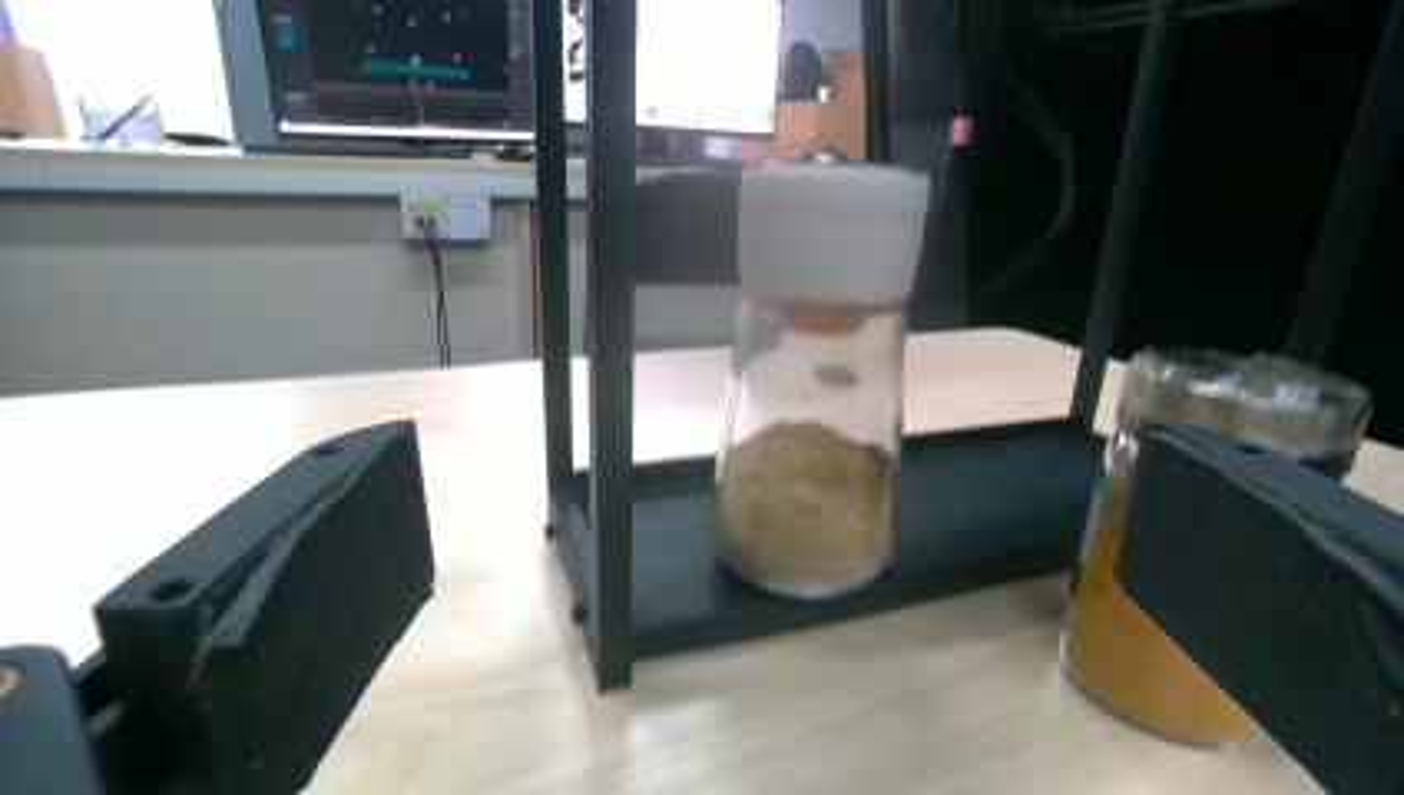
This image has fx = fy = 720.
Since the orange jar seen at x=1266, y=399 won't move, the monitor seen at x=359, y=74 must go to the right in the image to meet it.
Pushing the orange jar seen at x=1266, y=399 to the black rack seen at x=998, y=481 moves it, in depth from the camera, farther
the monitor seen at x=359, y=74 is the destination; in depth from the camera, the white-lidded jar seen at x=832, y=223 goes farther
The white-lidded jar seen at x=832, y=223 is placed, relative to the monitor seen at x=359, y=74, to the right in this shot.
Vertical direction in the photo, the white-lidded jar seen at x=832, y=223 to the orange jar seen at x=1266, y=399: down.
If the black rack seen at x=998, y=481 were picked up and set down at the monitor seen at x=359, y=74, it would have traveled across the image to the left.
